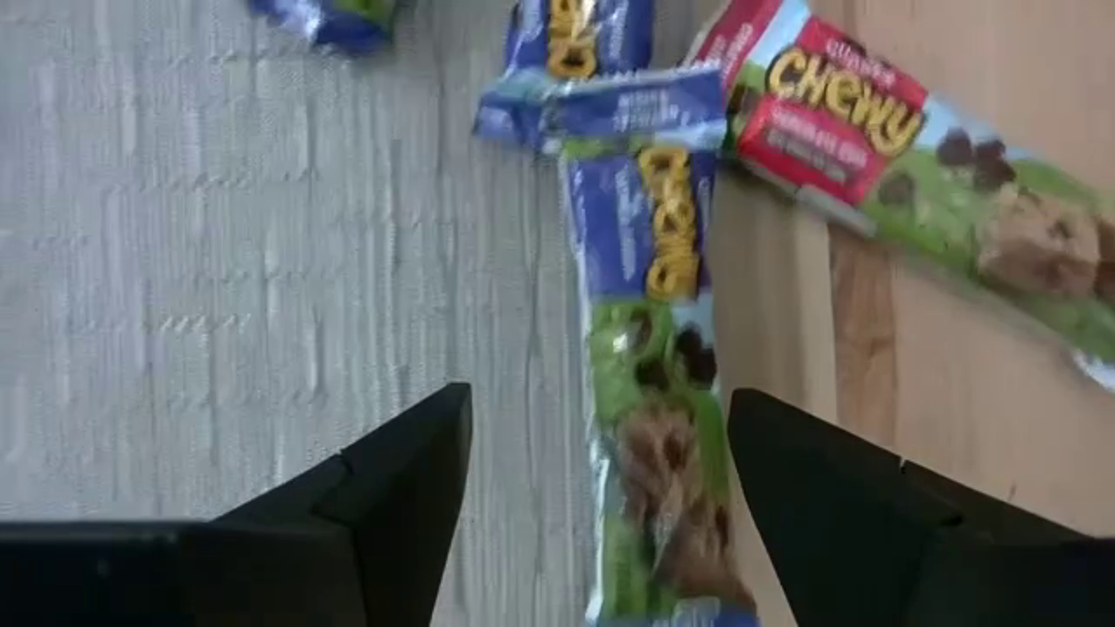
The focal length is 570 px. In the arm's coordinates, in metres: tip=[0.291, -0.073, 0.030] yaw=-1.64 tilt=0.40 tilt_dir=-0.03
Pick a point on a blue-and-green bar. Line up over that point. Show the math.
Blue-and-green bar: pixel (654, 331)
Spot straight below the gripper: (611, 413)
Offset right in the picture ≈ 0.009 m
Offset up in the picture ≈ 0.017 m
Picture right, in the arm's axes = (cos(yaw), sin(yaw)) = (cos(-1.64), sin(-1.64)) = (-0.069, -0.998)
Picture up, in the arm's axes = (-sin(yaw), cos(yaw)) = (0.998, -0.069)
Move = offset right × picture right + offset up × picture up = 0.009 × (-0.069, -0.998) + 0.017 × (0.998, -0.069) = (0.016, -0.010) m
Target = tip + move = (0.291, -0.073) + (0.016, -0.010) = (0.307, -0.083) m
Distance to move = √(0.016² + (-0.010)²) = 0.019 m
Lined up before the move (within 0.02 m)? 0.019 < 0.02, so yes
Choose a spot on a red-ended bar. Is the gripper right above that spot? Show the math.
Red-ended bar: pixel (906, 175)
Spot straight below the gripper: (611, 413)
Offset right in the picture ≈ 0.065 m
Offset up in the picture ≈ 0.051 m
Picture right, in the arm's axes = (cos(yaw), sin(yaw)) = (cos(-1.64), sin(-1.64)) = (-0.069, -0.998)
Picture up, in the arm's axes = (-sin(yaw), cos(yaw)) = (0.998, -0.069)
Move = offset right × picture right + offset up × picture up = 0.065 × (-0.069, -0.998) + 0.051 × (0.998, -0.069) = (0.046, -0.068) m
Target = tip + move = (0.291, -0.073) + (0.046, -0.068) = (0.337, -0.141) m
Distance to move = √(0.046² + (-0.068)²) = 0.082 m
Lined up (within 0.02 m)? 0.082 ≥ 0.02, so no
